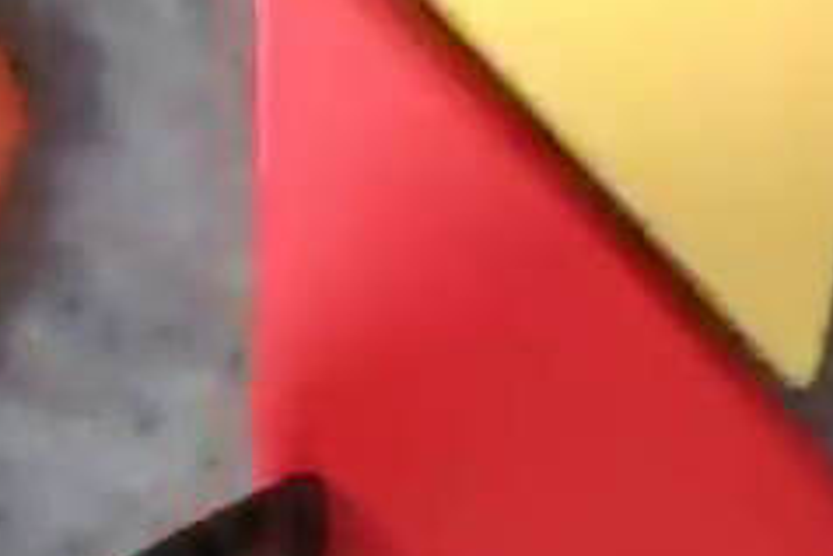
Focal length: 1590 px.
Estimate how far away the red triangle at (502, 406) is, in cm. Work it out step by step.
Actual span ≈ 3.8 cm
Opposite edges: (253, 405), (785, 409)
Span in the image = √((785 − 253)² + (409 − 405)²) = 532 px
Depth = focal length × actual span ÷ span in the image = 1590 × 3.8 ÷ 532 = 11.4 cm
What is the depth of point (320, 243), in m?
0.108
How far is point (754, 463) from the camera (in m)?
0.110
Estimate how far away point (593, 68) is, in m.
0.101
